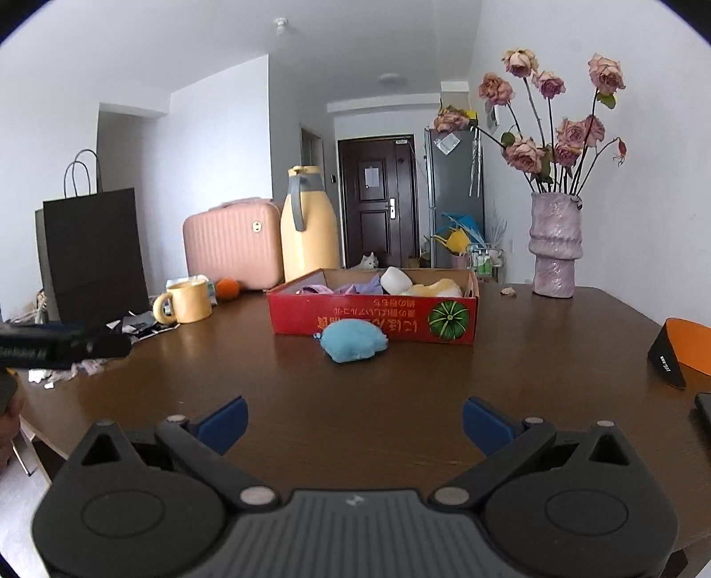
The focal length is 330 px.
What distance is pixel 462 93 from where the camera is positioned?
9.958 ft

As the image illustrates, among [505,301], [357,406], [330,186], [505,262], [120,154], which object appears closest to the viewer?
[357,406]

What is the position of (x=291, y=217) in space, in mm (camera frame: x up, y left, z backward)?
(238, 149, -718)

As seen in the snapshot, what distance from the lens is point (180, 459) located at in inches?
2.59

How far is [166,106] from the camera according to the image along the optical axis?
2.716 metres

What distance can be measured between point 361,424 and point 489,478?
0.244 m

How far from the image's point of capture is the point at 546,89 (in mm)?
415

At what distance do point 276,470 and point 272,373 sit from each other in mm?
179

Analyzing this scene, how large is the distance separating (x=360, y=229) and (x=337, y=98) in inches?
81.18

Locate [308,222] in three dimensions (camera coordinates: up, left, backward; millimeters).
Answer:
(223, 109, -716)

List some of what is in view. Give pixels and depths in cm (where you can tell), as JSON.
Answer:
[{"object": "purple cloth", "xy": [338, 290]}, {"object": "flower vase", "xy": [556, 247], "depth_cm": 61.7}, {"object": "white roll", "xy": [397, 280], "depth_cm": 61.8}, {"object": "red cardboard box", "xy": [373, 320], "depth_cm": 47.8}, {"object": "yellow mug", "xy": [187, 301], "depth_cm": 62.3}, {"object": "light blue soft toy", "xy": [353, 340], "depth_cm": 41.6}]

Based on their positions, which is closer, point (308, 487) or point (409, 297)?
point (308, 487)

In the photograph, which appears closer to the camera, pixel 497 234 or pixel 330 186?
pixel 497 234

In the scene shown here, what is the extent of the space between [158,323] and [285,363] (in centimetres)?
38.0

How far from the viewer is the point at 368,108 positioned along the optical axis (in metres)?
4.113

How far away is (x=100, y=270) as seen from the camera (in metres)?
0.561

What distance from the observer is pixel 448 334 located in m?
0.452

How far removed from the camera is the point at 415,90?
3612mm
